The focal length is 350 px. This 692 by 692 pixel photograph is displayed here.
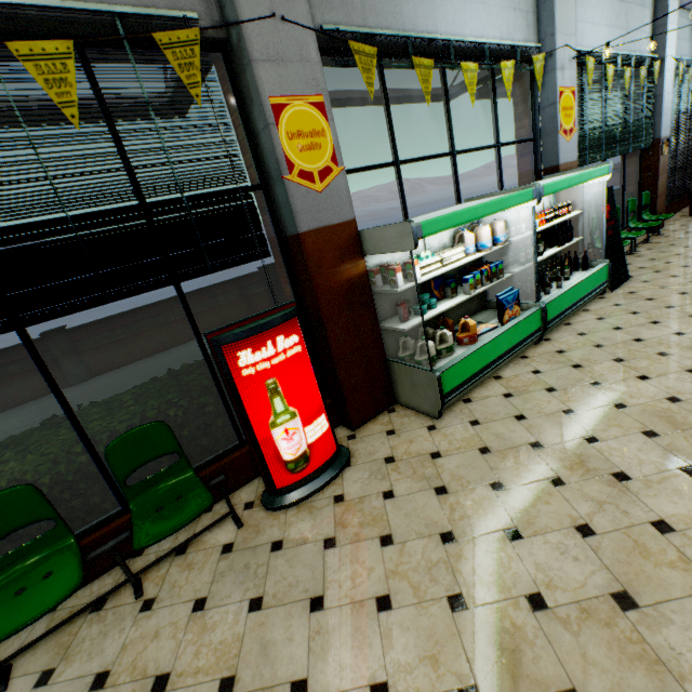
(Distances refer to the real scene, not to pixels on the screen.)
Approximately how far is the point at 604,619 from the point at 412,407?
2.44 meters

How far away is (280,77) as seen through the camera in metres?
2.93

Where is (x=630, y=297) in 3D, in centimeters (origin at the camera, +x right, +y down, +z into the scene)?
(459, -77, 557)

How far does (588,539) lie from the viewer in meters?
2.23

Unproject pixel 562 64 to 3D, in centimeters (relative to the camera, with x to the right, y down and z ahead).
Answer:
(338, -439, 539)

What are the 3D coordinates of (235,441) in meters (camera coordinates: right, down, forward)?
(-1.18, 1.02, 3.70)

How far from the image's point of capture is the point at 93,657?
7.50 feet

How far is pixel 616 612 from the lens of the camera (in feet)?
6.04

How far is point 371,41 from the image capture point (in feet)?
11.6

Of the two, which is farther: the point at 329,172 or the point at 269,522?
the point at 329,172

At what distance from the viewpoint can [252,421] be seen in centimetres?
290

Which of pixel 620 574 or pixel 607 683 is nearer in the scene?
pixel 607 683

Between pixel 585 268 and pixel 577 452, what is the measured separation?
4.21 m

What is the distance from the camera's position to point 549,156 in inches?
229

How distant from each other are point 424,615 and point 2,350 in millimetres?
11015

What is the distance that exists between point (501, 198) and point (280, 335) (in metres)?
2.83

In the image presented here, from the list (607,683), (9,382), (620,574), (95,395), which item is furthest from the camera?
(9,382)

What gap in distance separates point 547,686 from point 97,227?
3757 mm

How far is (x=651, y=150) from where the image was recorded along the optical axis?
27.8 feet

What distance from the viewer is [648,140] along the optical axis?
8.16 m

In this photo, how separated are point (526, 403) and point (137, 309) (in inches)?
403

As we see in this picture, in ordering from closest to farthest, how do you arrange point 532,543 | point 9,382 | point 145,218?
point 532,543 < point 145,218 < point 9,382
